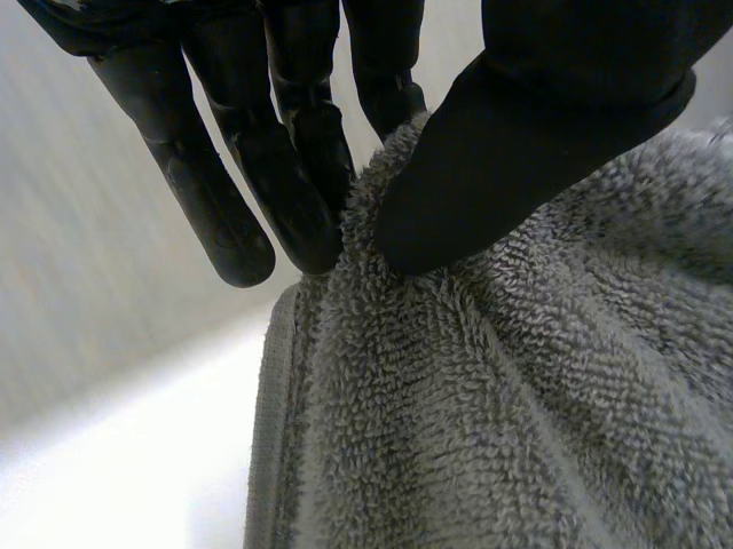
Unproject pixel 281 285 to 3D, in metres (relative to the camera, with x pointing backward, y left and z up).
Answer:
(-0.590, 0.113, -0.009)

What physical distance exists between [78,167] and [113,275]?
117 mm

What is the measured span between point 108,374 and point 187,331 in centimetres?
9.7

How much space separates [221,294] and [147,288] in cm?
8.4

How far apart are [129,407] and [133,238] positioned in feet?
0.601

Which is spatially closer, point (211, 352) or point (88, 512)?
point (88, 512)

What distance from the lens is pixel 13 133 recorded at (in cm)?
42.3

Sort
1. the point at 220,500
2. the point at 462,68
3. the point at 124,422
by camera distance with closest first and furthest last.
the point at 220,500
the point at 124,422
the point at 462,68

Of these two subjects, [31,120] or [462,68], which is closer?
[31,120]

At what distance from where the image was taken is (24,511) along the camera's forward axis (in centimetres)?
37.3

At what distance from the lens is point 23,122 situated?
0.425 meters

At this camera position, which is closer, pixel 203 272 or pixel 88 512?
pixel 88 512

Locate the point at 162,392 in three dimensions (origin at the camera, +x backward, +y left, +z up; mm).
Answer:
(-484, 223, -124)

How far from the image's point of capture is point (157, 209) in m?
0.498

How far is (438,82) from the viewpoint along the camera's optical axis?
0.638m

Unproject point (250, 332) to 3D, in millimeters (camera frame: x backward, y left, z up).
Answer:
(-560, 146, -67)

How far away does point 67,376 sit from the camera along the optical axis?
1.611 feet

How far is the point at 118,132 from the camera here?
46.4 centimetres

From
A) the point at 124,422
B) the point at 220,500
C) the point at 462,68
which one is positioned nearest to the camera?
the point at 220,500

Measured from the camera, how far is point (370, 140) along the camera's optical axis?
606mm

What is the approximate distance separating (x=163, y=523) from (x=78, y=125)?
0.381m

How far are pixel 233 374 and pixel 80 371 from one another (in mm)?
177

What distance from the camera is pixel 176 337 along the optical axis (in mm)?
539
